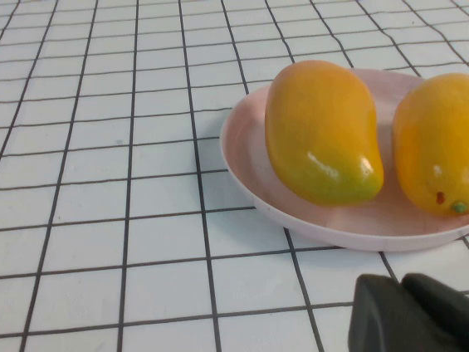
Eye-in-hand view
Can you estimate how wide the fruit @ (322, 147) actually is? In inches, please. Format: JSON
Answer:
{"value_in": 2.5}
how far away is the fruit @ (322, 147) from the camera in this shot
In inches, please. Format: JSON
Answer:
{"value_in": 10.9}
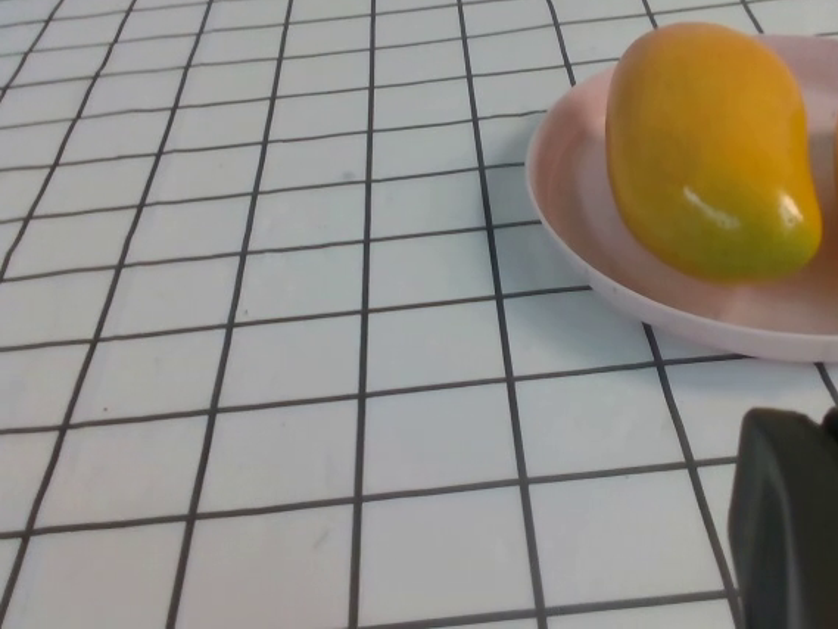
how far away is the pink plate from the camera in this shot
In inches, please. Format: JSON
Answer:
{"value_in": 11.6}
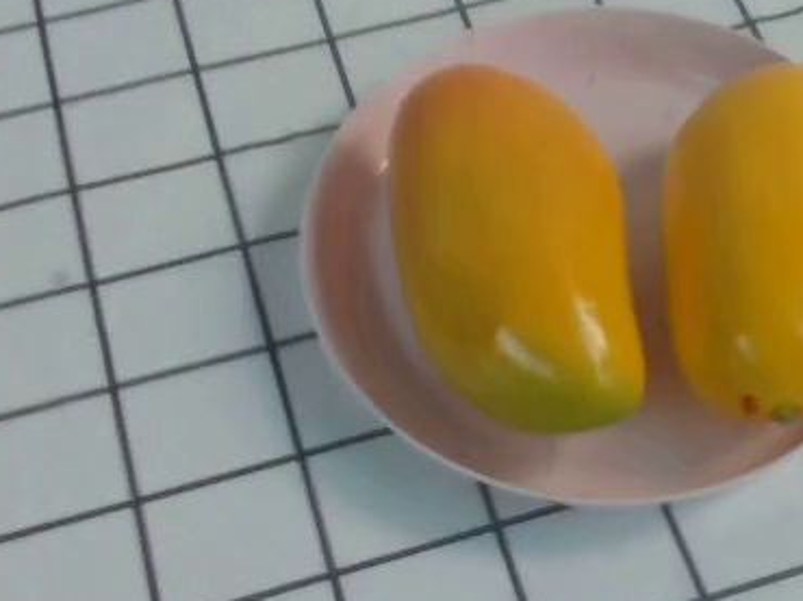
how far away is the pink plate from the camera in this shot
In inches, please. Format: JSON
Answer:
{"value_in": 18.0}
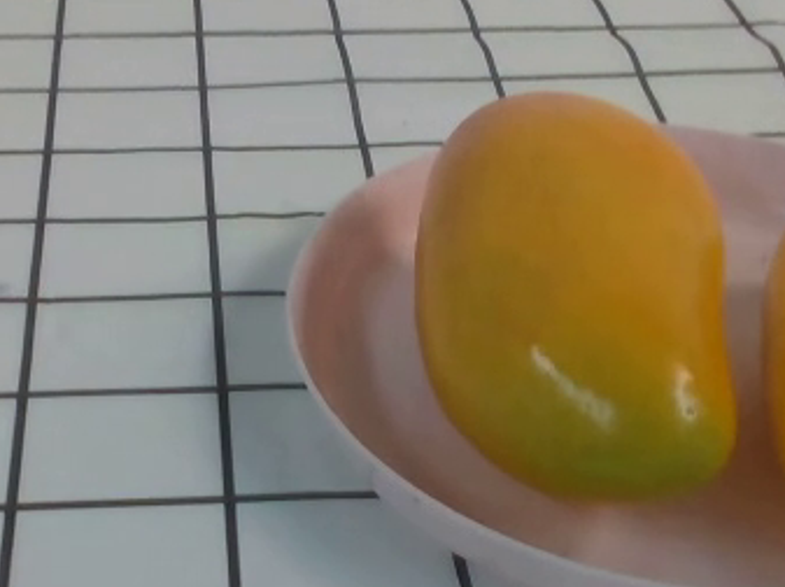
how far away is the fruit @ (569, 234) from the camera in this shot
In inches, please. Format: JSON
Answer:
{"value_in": 11.4}
